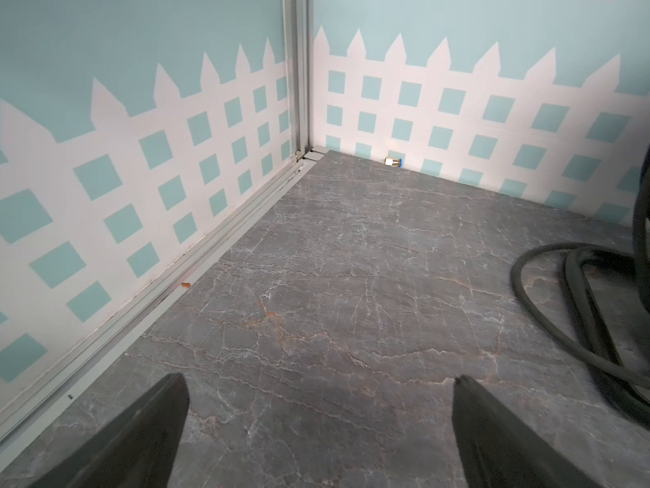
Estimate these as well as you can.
Find the distance between point [395, 403] and the camera. Give it in inches.
7.6
Need to know if point [416, 117] is further from the camera than point [357, 312].
yes
What depth would a depth sensor at the camera report for point [576, 398] in inches?
8.0
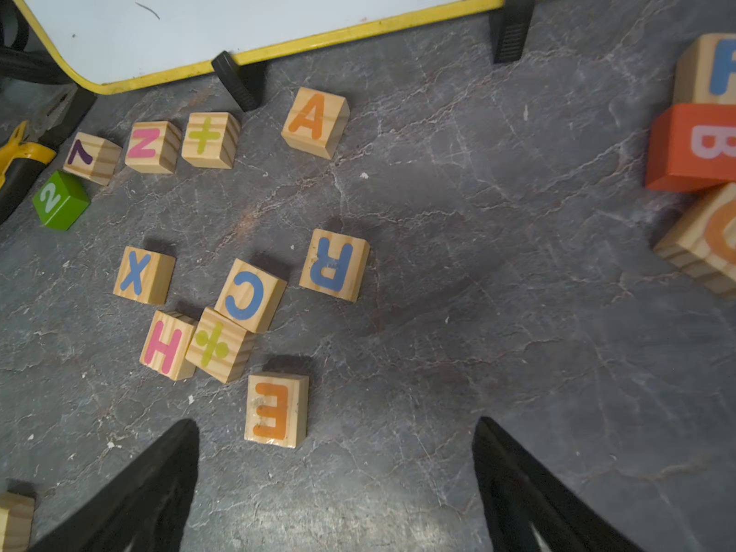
Find the distance between point [353, 284] and the camera. Give it in inches.
6.1
Need to know if point [232, 235] is further from the camera than point [428, 514].
yes
What depth would a depth sensor at the camera report for point [163, 133] in inches?
7.6
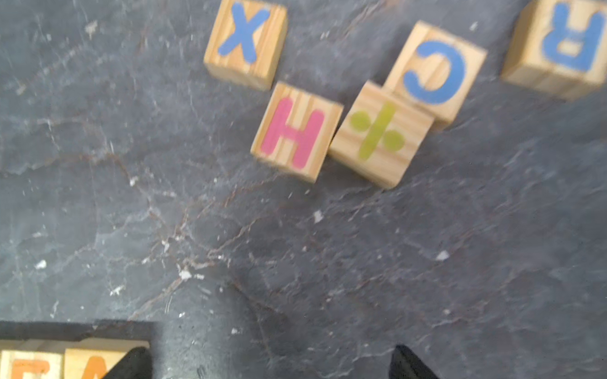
Find the distance between point [155, 107] and the camera. Give it in inches.
5.7
What depth would a depth sensor at the camera report for point [51, 202] in inches?
5.4
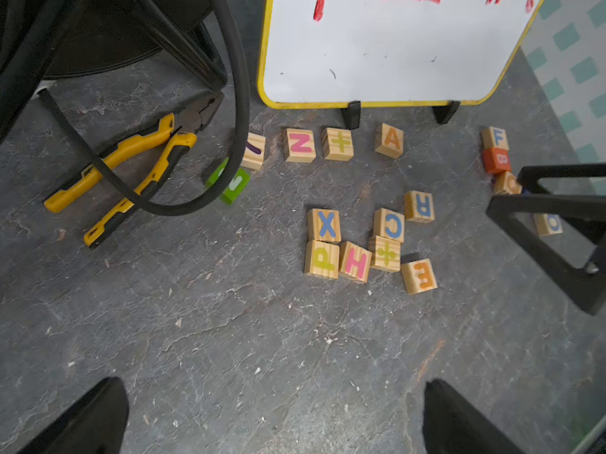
Find the distance between point [468, 38] and the camera. Give it in inches.
14.8
What depth would a depth sensor at the camera report for point [409, 361] in inches?
13.1
